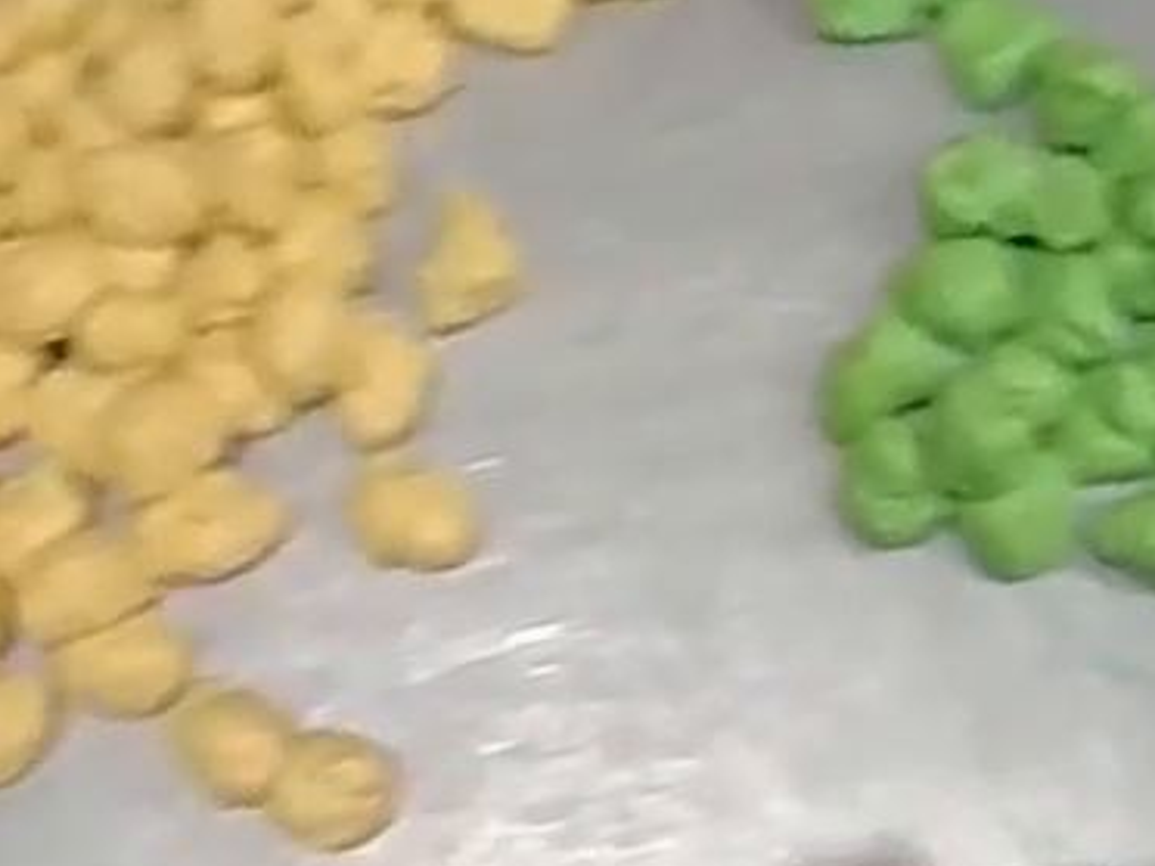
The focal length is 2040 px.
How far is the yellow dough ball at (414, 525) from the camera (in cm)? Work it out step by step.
Edge pixels: (348, 515), (477, 515)
Physical span ≈ 3.4 cm
Span in the image = 477 − 348 = 129 px
Depth = focal length × physical span / span in the image = 2040 × 3.4 / 129 = 53.8 cm
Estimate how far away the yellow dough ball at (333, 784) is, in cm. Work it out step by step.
Edge pixels: (268, 791), (402, 791)
Physical span ≈ 3.4 cm
Span in the image = 402 − 268 = 134 px
Depth = focal length × physical span / span in the image = 2040 × 3.4 / 134 = 51.8 cm
